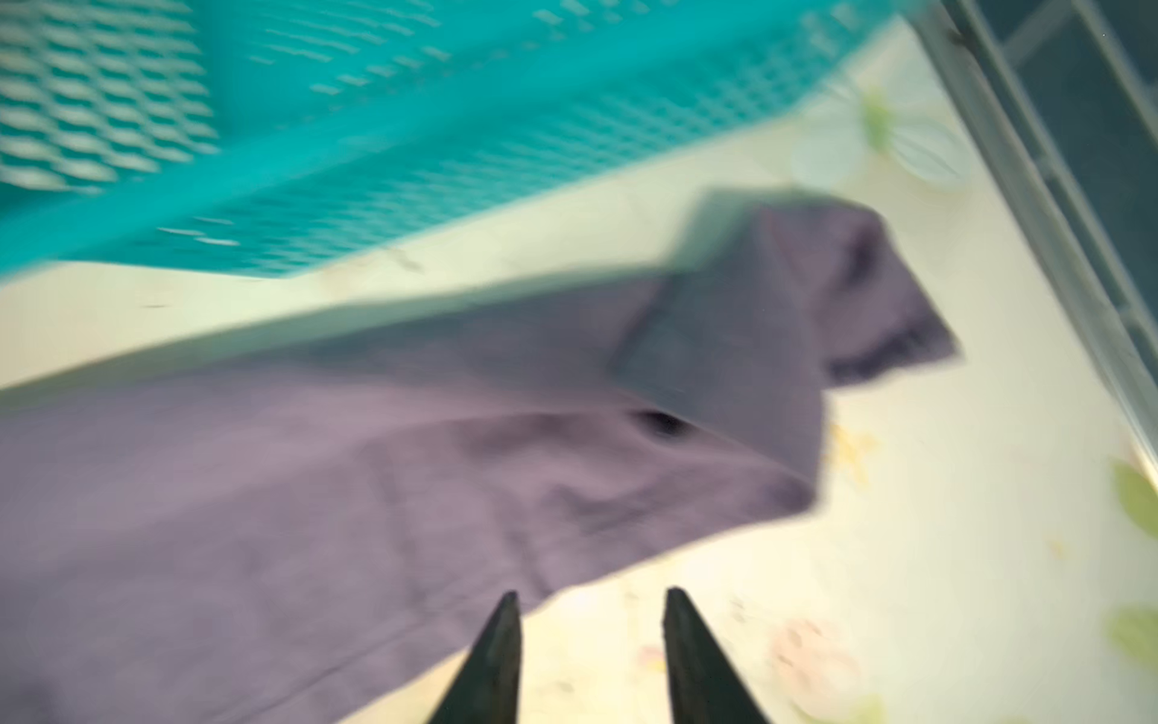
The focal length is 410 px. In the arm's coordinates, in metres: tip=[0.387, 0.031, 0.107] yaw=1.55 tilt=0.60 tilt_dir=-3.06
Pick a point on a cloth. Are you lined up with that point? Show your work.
Cloth: pixel (275, 523)
Spot straight below the gripper: (595, 516)
Gap right in the picture ≈ -0.151 m
Gap up in the picture ≈ -0.004 m
Picture right, in the arm's axes = (cos(yaw), sin(yaw)) = (cos(1.55), sin(1.55)) = (0.021, 1.000)
Picture up, in the arm's axes = (-sin(yaw), cos(yaw)) = (-1.000, 0.021)
Move = gap right · picture right + gap up · picture up = -0.151 · (0.021, 1.000) + (-0.004) · (-1.000, 0.021) = (0.001, -0.151) m
Target = tip + move = (0.387, 0.031) + (0.001, -0.151) = (0.388, -0.120) m
Distance to move = √(0.001² + (-0.151)²) = 0.151 m
Lined up (within 0.02 m)? 0.151 ≥ 0.02, so no
